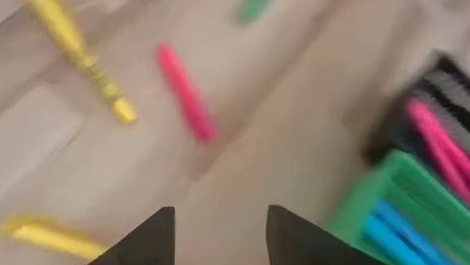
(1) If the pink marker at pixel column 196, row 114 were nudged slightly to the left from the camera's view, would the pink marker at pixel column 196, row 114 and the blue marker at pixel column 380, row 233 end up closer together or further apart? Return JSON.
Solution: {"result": "further apart"}
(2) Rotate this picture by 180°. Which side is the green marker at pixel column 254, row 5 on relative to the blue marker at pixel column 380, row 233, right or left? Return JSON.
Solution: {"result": "right"}
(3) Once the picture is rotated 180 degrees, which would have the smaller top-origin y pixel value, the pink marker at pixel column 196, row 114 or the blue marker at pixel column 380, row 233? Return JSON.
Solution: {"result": "the blue marker"}
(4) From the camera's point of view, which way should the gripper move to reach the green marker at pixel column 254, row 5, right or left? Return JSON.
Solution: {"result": "right"}
